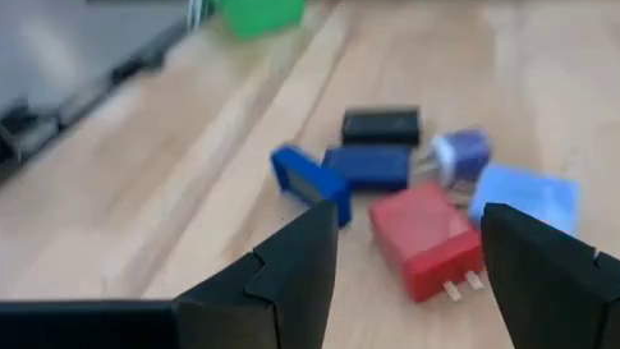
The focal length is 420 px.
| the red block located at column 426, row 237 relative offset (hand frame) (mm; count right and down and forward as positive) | [20, 67, 93] |
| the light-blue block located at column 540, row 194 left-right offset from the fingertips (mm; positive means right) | 87 |
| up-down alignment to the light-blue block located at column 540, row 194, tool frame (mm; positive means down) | 53 |
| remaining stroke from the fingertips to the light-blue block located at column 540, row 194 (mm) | 114 |
